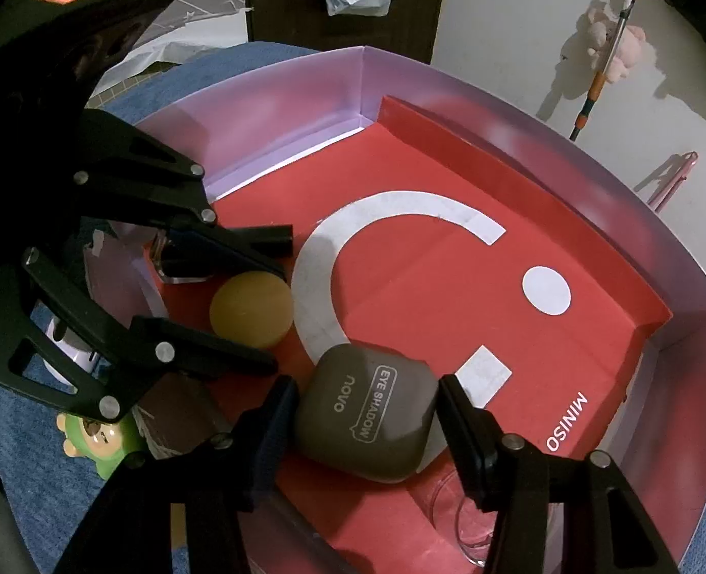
Quick one: depth of the spot at <425, 144>? Give it in cm.
Answer:
20.6 cm
Which object lies further away from the lens, the spot at <310, 421> or the spot at <552, 193>?
Answer:
The spot at <552, 193>
Of the spot at <566, 344> and the spot at <137, 436>, which is a longer way from the camera?
Answer:
The spot at <566, 344>
Compute the depth of the spot at <486, 305> in camera coordinates. Give it in cm.
Answer:
15.0 cm
Tell me how far into the scene the spot at <553, 169> sits, measured from the camera. Give it in cm.
Answer:
14.7 cm
I need the actual distance from the spot at <137, 436> to the spot at <553, 169>, not the on-screen one. Give it in cm.
Answer:
24.8 cm
